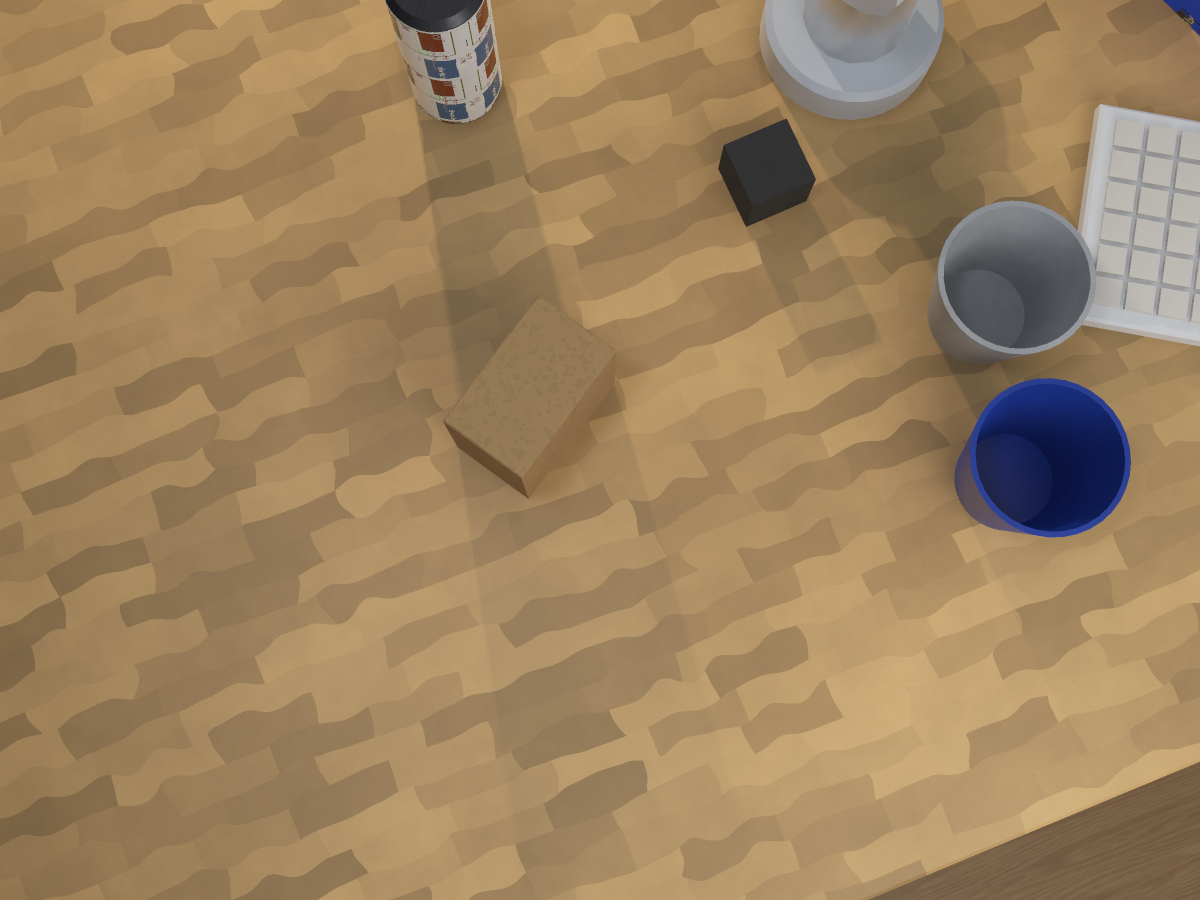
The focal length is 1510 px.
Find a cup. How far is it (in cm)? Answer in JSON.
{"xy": [1044, 460], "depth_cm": 85.3}
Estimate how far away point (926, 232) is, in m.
0.877
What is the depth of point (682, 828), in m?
0.824
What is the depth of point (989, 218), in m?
0.805
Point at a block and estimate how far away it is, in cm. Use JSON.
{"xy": [766, 172], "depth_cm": 84.2}
